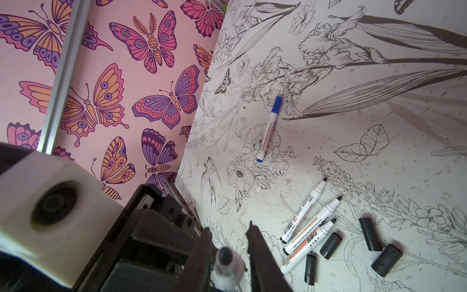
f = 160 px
The axial distance from the jaws to the black cap located at 391,254 is 1.9 inches.
The forward distance from the fingertips along the gripper's pointing direction to the pen located at 313,196 is 5.1 inches.
The sideways correction needed to align the end effector with the blue cap located at 278,101 is 4.2 inches right.
